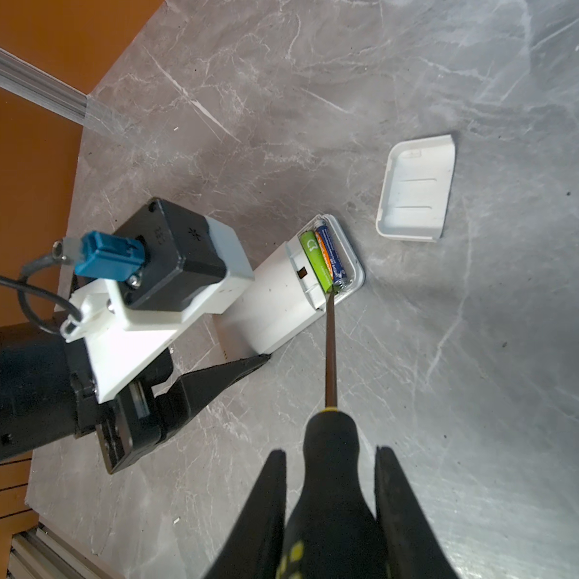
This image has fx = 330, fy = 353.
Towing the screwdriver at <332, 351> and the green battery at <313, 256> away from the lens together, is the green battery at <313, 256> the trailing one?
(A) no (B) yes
(A) no
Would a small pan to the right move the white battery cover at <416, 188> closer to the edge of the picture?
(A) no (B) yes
(A) no
